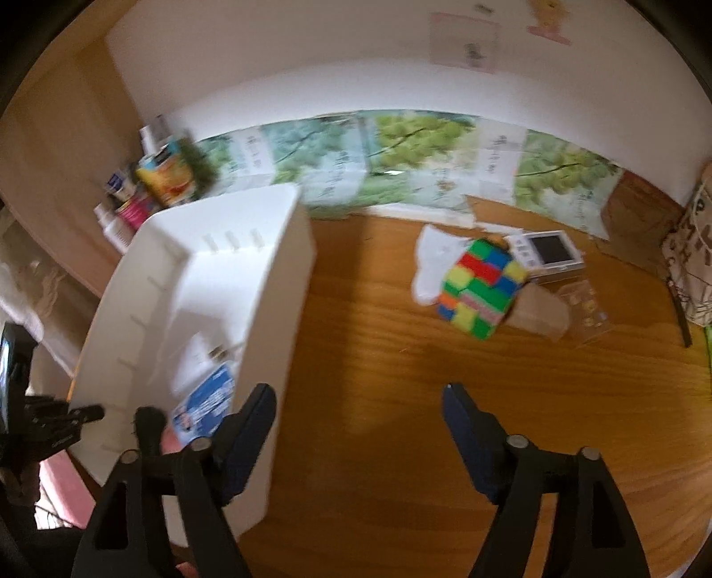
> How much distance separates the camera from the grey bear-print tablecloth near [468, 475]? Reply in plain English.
No grey bear-print tablecloth in view, so I can't say.
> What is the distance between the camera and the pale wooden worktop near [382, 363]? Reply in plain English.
That's 23.9 cm.
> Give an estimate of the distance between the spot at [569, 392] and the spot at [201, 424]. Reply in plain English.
33.4 cm
